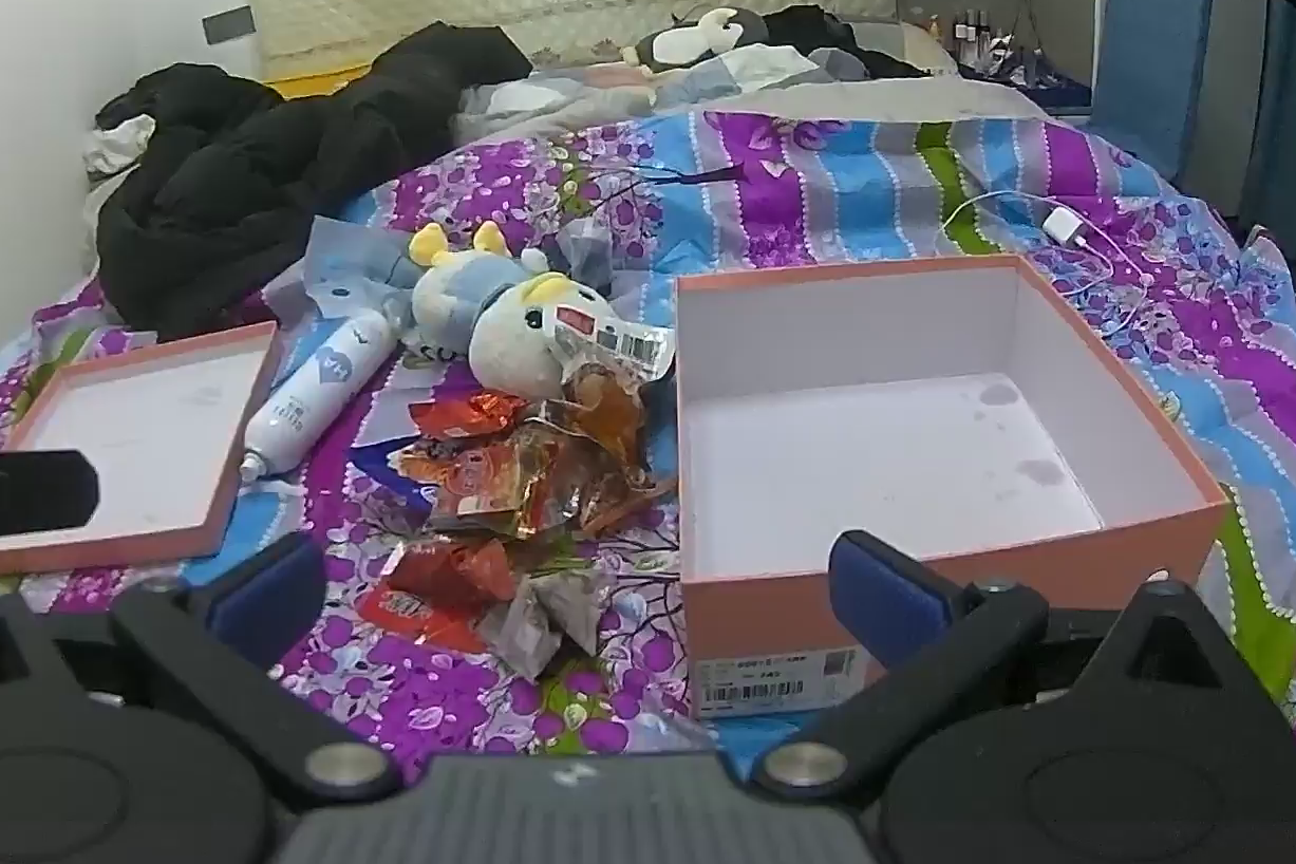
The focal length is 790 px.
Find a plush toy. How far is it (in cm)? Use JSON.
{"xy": [481, 301], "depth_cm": 71.4}
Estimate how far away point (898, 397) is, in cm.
65.0
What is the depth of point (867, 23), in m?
1.753
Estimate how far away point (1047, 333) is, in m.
0.559
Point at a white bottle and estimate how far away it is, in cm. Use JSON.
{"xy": [293, 419], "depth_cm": 67.1}
